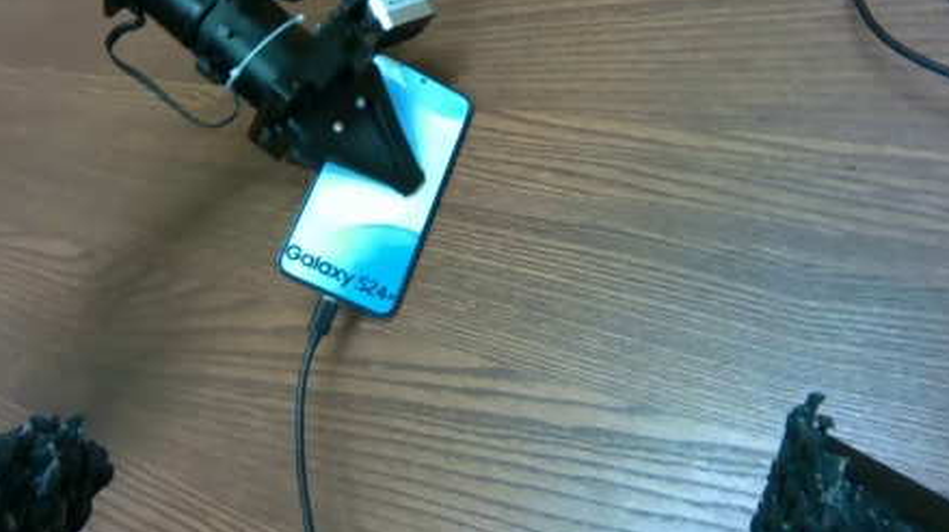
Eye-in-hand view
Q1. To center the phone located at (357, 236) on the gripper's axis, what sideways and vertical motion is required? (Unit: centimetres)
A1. left 5; down 13

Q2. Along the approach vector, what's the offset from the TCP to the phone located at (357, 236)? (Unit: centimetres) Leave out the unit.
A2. 31

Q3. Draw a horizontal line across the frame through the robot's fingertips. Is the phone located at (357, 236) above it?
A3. yes

